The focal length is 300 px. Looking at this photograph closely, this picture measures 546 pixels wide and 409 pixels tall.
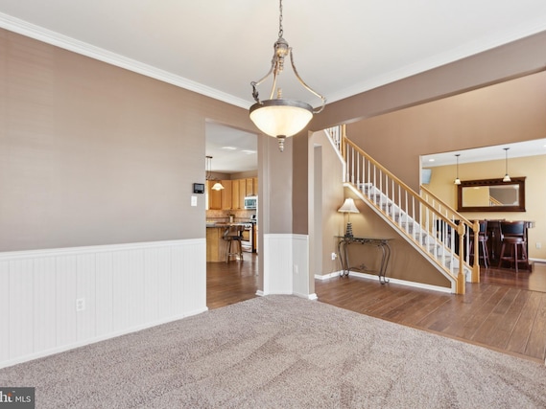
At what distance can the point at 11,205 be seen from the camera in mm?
2340

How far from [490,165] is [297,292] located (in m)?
6.94

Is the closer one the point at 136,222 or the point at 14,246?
the point at 14,246

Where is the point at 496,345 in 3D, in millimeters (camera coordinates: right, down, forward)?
(1991, 1256, 2626)

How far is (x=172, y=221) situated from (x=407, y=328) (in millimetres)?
2711

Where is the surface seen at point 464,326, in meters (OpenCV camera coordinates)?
(2.00, 1.27, 3.07)

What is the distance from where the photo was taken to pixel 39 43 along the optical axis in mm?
2493

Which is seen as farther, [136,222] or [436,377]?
[136,222]

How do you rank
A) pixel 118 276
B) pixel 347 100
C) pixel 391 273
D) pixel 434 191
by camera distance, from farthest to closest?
1. pixel 434 191
2. pixel 391 273
3. pixel 347 100
4. pixel 118 276

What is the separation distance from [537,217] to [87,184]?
923 cm

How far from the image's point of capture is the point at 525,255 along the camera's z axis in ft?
20.1

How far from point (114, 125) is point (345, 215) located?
4198 mm

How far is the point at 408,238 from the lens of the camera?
4.83m

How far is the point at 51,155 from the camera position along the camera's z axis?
253 cm

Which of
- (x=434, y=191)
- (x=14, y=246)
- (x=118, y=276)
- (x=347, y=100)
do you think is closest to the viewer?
(x=14, y=246)

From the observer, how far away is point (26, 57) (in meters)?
2.43

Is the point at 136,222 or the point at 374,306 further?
the point at 374,306

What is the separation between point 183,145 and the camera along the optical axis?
3.38 m

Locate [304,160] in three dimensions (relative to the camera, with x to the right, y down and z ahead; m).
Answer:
(0.45, -0.62, 4.20)

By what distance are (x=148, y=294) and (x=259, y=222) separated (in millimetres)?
1769

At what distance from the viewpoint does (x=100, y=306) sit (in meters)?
2.73

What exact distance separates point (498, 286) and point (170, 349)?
489 centimetres

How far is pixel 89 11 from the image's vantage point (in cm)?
224
